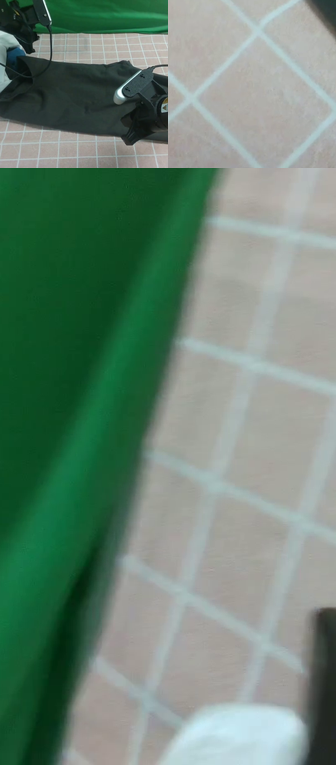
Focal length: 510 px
[INFO] depth of point (x=191, y=80): 22cm
[INFO] point (x=313, y=54) distance from point (x=280, y=84): 2cm
[INFO] lens-to-point (x=242, y=86) distance: 22cm
[INFO] point (x=170, y=164) distance from point (x=315, y=41): 8cm
[INFO] camera range to point (x=234, y=154): 21cm
